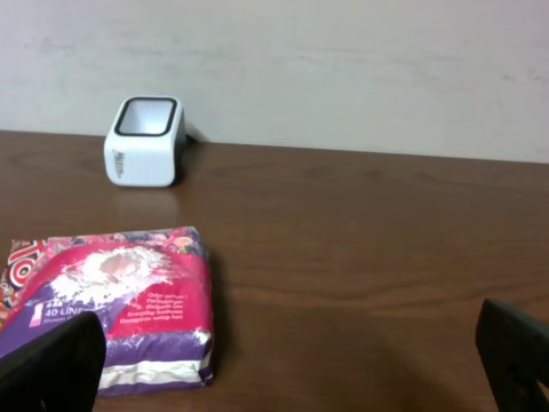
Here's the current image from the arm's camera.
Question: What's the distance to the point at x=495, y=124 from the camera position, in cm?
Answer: roughly 56 centimetres

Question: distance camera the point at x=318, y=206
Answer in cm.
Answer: roughly 46 centimetres

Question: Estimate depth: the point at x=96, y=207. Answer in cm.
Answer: roughly 44 centimetres

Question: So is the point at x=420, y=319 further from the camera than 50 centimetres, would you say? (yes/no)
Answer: no

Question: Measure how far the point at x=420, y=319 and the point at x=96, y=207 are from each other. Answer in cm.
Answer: roughly 37 centimetres

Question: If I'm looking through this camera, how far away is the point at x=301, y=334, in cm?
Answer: roughly 29 centimetres

